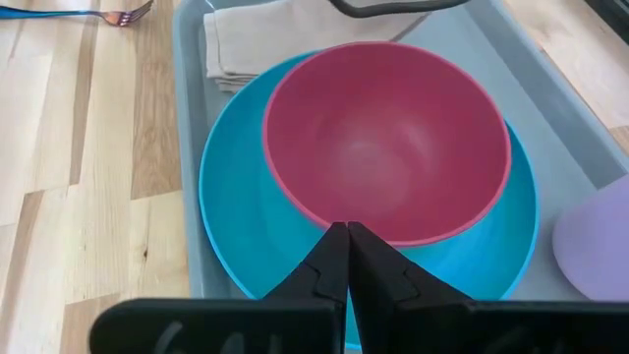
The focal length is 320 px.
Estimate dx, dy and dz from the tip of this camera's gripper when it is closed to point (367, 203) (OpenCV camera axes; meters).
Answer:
(0.028, -0.001, 0.127)

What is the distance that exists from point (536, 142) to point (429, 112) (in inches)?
5.21

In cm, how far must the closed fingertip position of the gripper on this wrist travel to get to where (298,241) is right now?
14.1

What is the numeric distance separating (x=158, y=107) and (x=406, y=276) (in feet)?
1.035

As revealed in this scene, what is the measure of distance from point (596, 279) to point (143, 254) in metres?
0.323

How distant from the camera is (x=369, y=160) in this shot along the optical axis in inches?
9.97

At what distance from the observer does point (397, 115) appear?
0.822 ft

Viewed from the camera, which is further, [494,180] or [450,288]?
[494,180]

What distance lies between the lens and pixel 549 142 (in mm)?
295

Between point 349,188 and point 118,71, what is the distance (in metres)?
0.281

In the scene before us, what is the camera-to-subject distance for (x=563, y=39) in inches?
14.32

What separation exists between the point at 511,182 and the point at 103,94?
0.388 metres

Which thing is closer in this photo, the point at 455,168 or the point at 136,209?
the point at 455,168

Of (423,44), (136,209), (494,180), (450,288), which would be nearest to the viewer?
(450,288)

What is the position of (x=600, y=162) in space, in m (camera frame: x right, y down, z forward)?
(0.251, -0.014, 0.277)

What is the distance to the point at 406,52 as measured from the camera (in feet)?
0.736

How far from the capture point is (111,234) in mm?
253

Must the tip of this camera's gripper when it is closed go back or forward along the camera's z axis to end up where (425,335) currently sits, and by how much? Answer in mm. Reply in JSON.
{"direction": "back", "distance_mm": 62}

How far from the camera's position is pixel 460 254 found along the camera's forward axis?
241 mm

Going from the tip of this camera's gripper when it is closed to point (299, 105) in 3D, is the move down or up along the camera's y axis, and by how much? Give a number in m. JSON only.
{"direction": "up", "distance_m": 0.070}

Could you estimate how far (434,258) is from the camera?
0.789 ft

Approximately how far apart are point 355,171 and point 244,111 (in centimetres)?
11.1

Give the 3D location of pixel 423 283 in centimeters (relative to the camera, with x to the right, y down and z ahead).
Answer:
(2.2, 2.1, 6.4)

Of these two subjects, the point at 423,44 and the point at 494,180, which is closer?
the point at 494,180

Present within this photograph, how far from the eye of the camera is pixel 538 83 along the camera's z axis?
0.325 metres

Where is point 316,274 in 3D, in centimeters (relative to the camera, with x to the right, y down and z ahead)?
(0.0, 2.0, 6.7)

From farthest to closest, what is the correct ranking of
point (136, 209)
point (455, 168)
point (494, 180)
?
1. point (136, 209)
2. point (455, 168)
3. point (494, 180)
